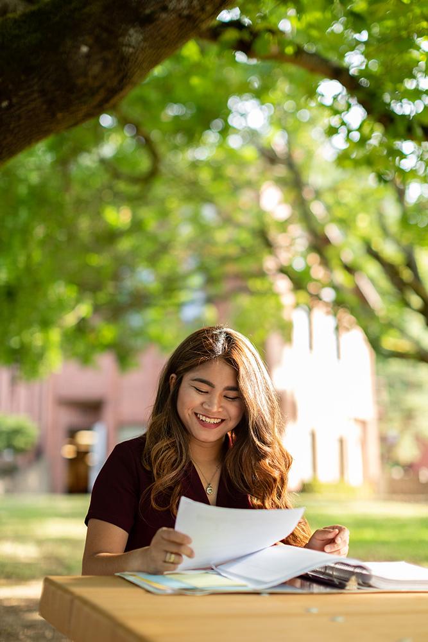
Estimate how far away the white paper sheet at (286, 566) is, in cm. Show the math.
Opposite edges: (216, 570), (341, 557)
Physical size ≈ 35.0 cm
Size in pixels = √((341 − 216)² + (570 − 557)²) = 126 px
Focal length ≈ 760 px
Distance from the camera = focal length × physical size ÷ size in pixels = 760 × 35.0 ÷ 126 = 211.1 cm
